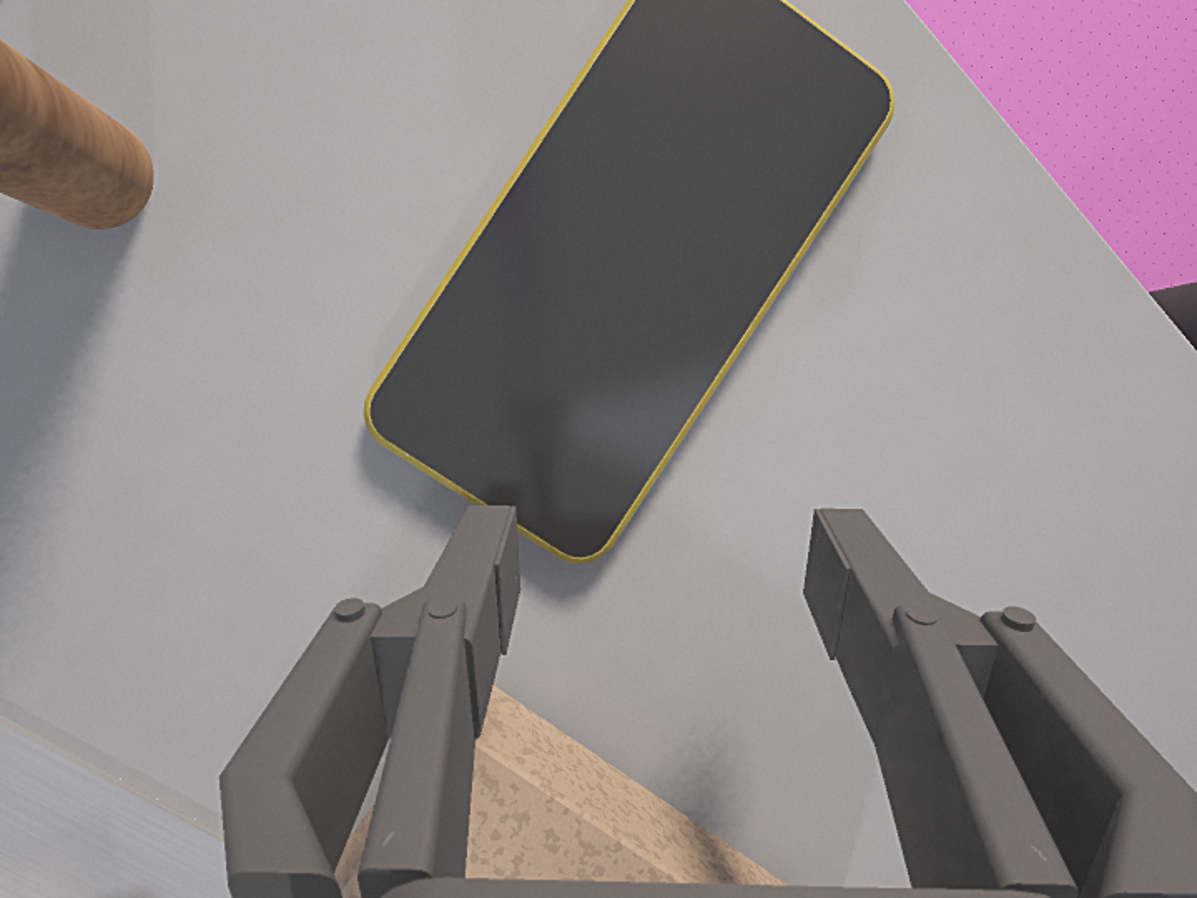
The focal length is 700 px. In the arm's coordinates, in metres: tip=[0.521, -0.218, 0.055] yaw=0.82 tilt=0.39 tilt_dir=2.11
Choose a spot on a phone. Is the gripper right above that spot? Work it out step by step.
Phone: at (629, 263)
Going straight down, the gripper lands at: (640, 526)
Gap right in the picture ≈ -0.004 m
Gap up in the picture ≈ 0.067 m
Picture right, in the arm's axes = (cos(yaw), sin(yaw)) = (cos(0.82), sin(0.82)) = (0.682, 0.731)
Picture up, in the arm's axes = (-sin(yaw), cos(yaw)) = (-0.731, 0.682)
Move = gap right × picture right + gap up × picture up = -0.004 × (0.682, 0.731) + 0.067 × (-0.731, 0.682) = (-0.052, 0.043) m
Goal = tip + move = (0.521, -0.218) + (-0.052, 0.043) = (0.469, -0.175) m
Distance to move = √((-0.052)² + 0.043²) = 0.067 m
Lined up (within 0.02 m)? 0.067 ≥ 0.02, so no
